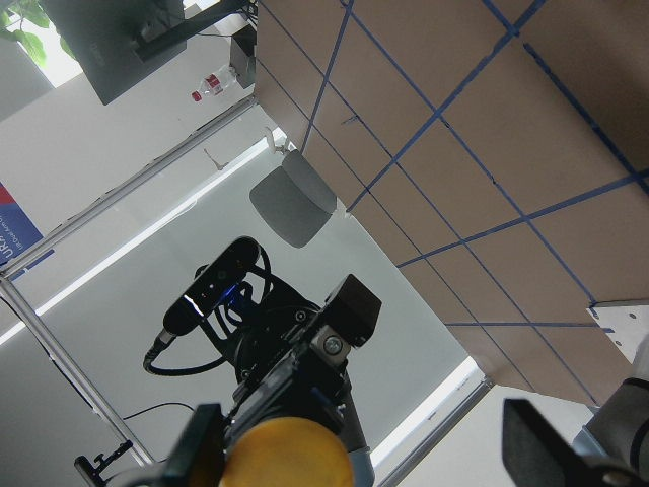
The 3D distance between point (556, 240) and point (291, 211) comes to 66.4 inches.
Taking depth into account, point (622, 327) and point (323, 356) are 30.2 inches apart.
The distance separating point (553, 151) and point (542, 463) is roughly 25.2 inches.
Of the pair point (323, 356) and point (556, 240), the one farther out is point (556, 240).
